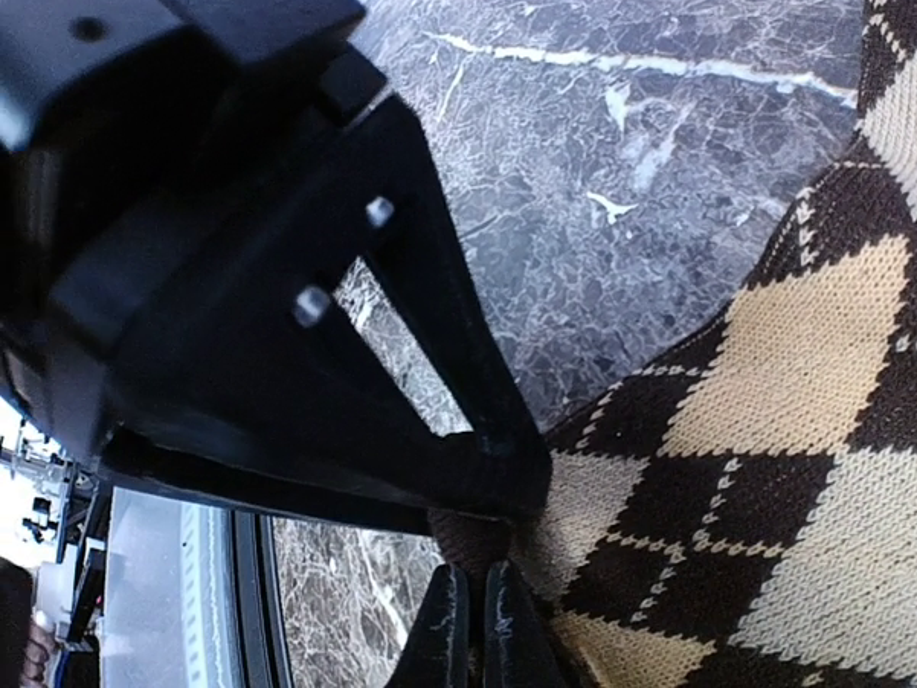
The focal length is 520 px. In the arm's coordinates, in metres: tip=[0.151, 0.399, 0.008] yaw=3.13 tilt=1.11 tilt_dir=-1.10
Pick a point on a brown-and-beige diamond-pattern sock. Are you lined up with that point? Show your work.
Brown-and-beige diamond-pattern sock: pixel (757, 520)
Going straight down, the gripper lands at: (475, 588)
Gap right in the image ≈ 0.054 m
Gap up in the image ≈ 0.008 m
Image right, in the arm's axes = (cos(yaw), sin(yaw)) = (cos(3.13), sin(3.13)) = (-1.000, 0.012)
Image up, in the arm's axes = (-sin(yaw), cos(yaw)) = (-0.012, -1.000)
Move = gap right * image right + gap up * image up = 0.054 * (-1.000, 0.012) + 0.008 * (-0.012, -1.000) = (-0.054, -0.007) m
Target = tip + move = (0.151, 0.399) + (-0.054, -0.007) = (0.097, 0.392) m
Length of the move = sqrt((-0.054)^2 + (-0.007)^2) = 0.054 m
Lined up (within 0.02 m)? 0.054 >= 0.02, so no
